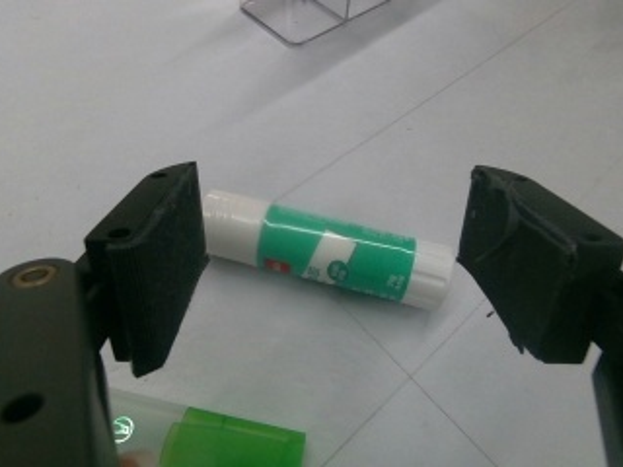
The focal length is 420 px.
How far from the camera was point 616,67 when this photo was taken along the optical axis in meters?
0.255

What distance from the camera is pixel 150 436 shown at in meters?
0.133

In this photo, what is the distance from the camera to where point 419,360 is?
15.7 cm

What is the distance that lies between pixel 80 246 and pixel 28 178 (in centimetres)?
4.9

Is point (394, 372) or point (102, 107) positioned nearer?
point (394, 372)

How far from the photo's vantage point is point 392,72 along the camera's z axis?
243 millimetres

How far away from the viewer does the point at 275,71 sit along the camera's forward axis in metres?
0.240

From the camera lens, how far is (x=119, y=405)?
0.138m

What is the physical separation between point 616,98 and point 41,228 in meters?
0.304

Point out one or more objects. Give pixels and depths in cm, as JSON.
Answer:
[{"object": "glue stick", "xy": [328, 250], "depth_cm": 15.3}]

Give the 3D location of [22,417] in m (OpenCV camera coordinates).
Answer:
(-0.037, 0.023, 0.053)

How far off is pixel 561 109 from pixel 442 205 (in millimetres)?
102

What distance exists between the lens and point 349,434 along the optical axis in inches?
5.61

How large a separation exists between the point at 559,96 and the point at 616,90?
36 millimetres

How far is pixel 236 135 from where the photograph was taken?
21.2cm

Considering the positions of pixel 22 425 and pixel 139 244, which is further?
pixel 139 244

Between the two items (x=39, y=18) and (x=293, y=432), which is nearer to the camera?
(x=293, y=432)

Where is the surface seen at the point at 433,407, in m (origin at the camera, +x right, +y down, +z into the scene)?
(0.043, 0.061, 0.148)
